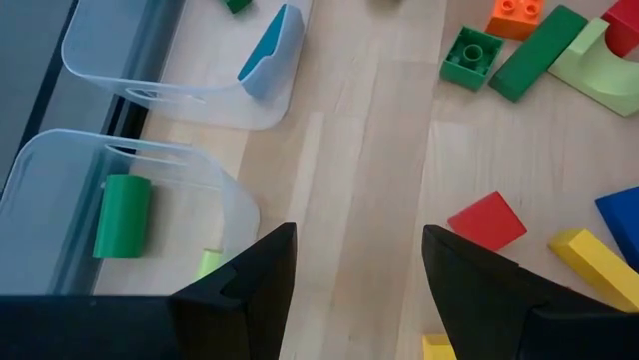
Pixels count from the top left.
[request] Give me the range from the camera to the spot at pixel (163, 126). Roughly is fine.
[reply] Approximately 0.28 meters.
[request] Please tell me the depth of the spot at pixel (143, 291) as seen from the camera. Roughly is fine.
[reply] 0.25 meters from the camera.
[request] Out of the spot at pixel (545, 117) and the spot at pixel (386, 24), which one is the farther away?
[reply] Probably the spot at pixel (386, 24).
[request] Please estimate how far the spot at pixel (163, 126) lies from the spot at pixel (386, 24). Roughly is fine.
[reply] I'd say 0.21 meters.
